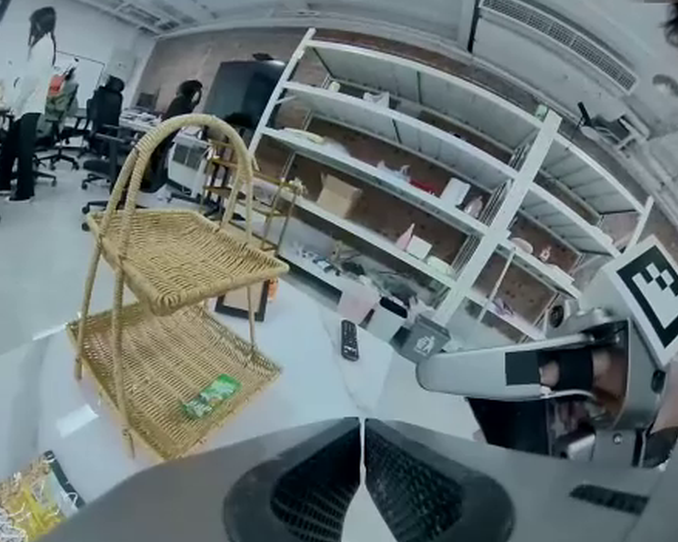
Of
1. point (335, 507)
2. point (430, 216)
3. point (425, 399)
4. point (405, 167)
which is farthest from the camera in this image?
point (430, 216)

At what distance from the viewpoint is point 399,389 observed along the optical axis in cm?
115.6

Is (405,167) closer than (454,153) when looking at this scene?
No

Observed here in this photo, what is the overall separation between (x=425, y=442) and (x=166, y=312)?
18.1 centimetres

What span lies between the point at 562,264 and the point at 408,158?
173.8 cm

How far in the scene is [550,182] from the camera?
5.171ft

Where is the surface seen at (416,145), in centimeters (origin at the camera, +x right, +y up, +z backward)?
(62.0, 106.3, -180.3)

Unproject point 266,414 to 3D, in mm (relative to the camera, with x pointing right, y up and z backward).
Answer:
(-116, -217, -311)

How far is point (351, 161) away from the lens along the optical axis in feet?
5.165

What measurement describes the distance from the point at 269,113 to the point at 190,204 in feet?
4.738

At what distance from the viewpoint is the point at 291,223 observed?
2.480 meters

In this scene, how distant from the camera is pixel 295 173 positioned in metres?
2.392

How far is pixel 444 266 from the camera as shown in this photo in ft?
4.968

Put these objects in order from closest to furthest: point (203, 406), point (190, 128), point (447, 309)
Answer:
1. point (203, 406)
2. point (447, 309)
3. point (190, 128)

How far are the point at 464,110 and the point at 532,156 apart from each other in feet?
2.369

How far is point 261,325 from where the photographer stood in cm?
51.1

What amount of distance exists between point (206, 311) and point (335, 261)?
1703 millimetres

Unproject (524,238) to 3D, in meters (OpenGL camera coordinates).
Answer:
(1.642, 0.341, -1.735)

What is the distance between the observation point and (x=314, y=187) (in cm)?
234.5

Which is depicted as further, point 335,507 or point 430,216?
point 430,216

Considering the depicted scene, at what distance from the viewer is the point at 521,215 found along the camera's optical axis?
5.640ft

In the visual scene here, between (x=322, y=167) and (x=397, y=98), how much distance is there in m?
0.981

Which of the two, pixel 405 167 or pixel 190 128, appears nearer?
pixel 405 167
